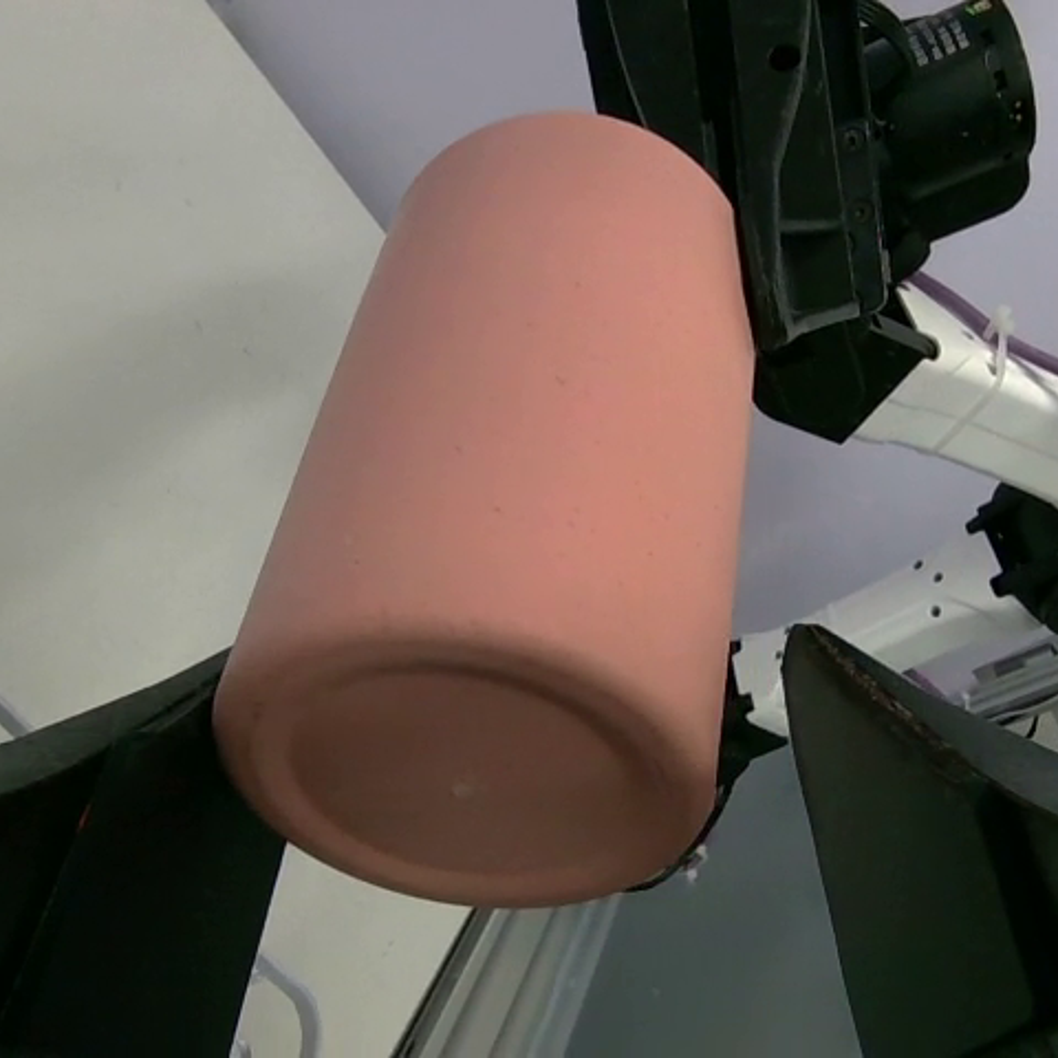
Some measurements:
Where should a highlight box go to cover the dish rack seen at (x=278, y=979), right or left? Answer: Left.
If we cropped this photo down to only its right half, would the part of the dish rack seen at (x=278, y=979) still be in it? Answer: No.
